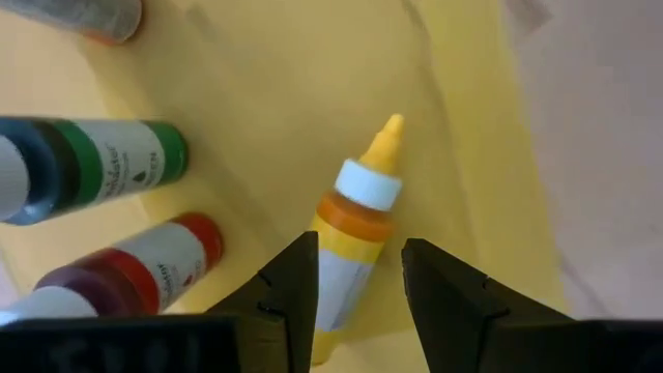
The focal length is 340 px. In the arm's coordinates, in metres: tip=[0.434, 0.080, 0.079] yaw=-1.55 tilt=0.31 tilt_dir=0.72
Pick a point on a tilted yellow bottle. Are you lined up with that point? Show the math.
Tilted yellow bottle: at (352, 233)
Spot straight below the gripper: (374, 225)
Offset right in the picture ~ -0.009 m
Offset up in the picture ~ -0.003 m
Picture right, in the arm's axes = (cos(yaw), sin(yaw)) = (cos(-1.55), sin(-1.55)) = (0.021, -1.000)
Picture up, in the arm's axes = (-sin(yaw), cos(yaw)) = (1.000, 0.021)
Move = offset right * picture right + offset up * picture up = -0.009 * (0.021, -1.000) + (-0.003) * (1.000, 0.021) = (-0.003, 0.009) m
New position = tip + move = (0.434, 0.080) + (-0.003, 0.009) = (0.431, 0.089) m
Distance to move = sqrt((-0.003)**2 + 0.009**2) = 0.009 m
Lined up (within 0.02 m)? 0.009 < 0.02, so yes
